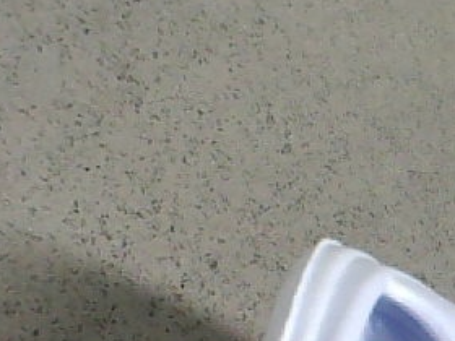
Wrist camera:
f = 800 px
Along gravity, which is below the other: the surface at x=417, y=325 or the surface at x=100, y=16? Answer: The surface at x=100, y=16
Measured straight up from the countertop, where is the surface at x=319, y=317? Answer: About 0.143 m
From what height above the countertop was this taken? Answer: About 0.221 m
